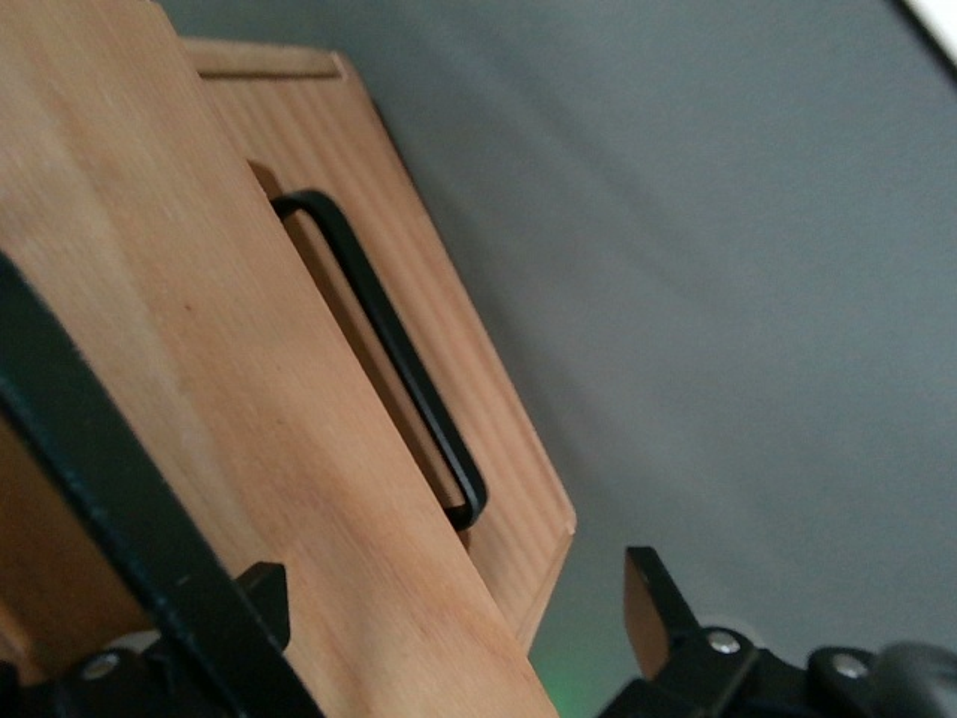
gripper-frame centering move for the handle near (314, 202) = 6.0 cm to the left; 10.6 cm up
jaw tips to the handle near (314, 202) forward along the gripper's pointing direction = 9.4 cm
